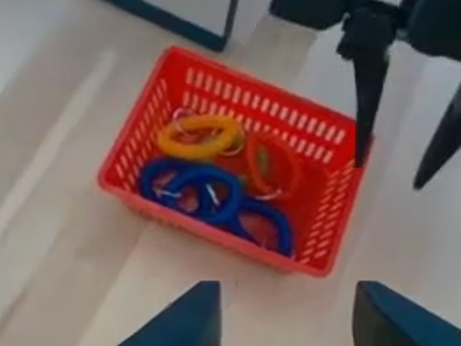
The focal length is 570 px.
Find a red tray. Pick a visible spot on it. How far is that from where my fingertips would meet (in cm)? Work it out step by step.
Where the fingertips would meet: pixel (286, 308), depth ≈ 11.0 cm
Red tray: pixel (195, 85), depth ≈ 40.5 cm
Forward = object depth - fingertip depth = 40.5 - 11.0 = 29.5 cm
Right of the fingertips ≈ -3.7 cm
Down from the fingertips ≈ -10.6 cm
Straight-line distance = √(forward² + right² + down²) = √(29.5² + (-3.7)² + (-10.6)²) = 31.6 cm
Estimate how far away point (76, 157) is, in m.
0.408
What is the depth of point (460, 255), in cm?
42.2
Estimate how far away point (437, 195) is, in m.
0.437
